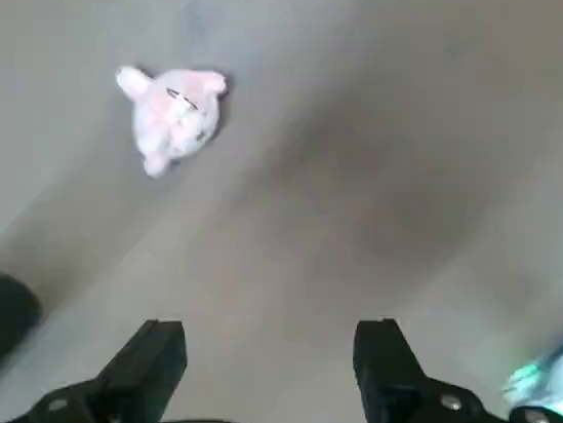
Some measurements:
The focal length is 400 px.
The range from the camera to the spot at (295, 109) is 40.4 cm.
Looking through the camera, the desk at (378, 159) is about 42.7 cm away.
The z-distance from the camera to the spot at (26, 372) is 48.9 cm.
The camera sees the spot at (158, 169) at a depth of 37.5 cm.
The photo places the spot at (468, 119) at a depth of 41.8 cm.
